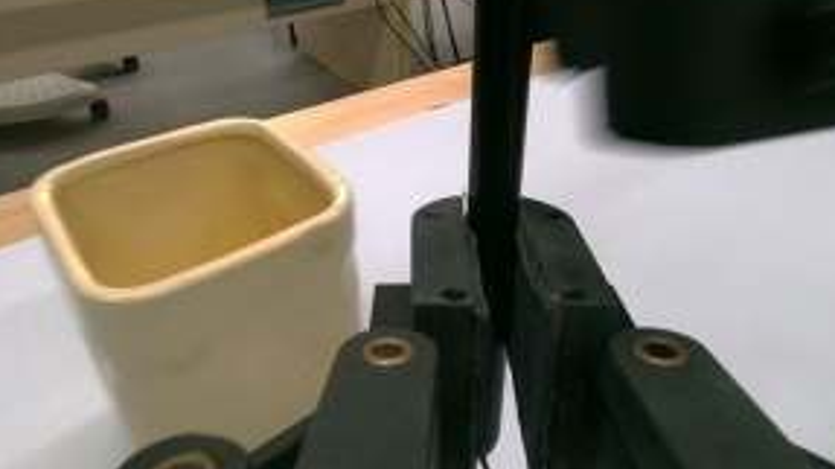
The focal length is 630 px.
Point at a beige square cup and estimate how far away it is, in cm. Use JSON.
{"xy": [196, 219], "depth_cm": 24.2}
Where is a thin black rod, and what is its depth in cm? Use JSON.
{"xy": [510, 80], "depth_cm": 8.2}
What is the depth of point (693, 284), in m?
0.326
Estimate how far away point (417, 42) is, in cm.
175.5
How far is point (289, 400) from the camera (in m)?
0.205
